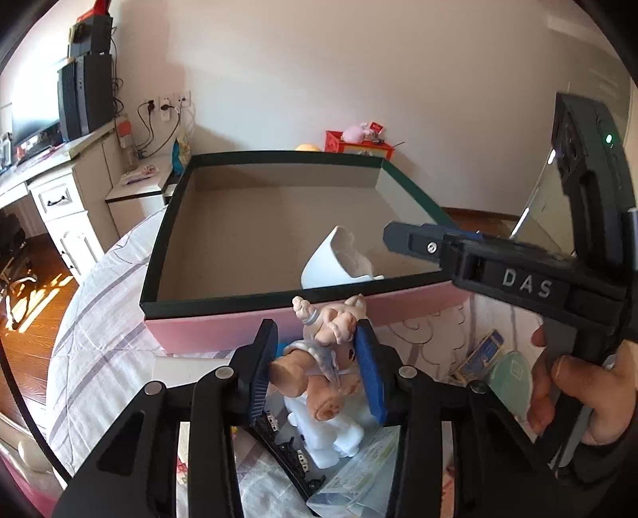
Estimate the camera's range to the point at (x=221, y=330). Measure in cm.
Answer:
About 14.0 cm.
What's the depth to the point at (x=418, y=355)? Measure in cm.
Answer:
About 17.7 cm.
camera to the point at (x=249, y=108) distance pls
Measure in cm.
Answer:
About 102.7 cm.
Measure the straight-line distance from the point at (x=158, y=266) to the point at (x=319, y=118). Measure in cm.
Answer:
About 128.3 cm.
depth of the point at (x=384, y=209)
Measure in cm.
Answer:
About 32.9 cm.
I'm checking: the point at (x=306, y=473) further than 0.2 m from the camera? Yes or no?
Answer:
No.
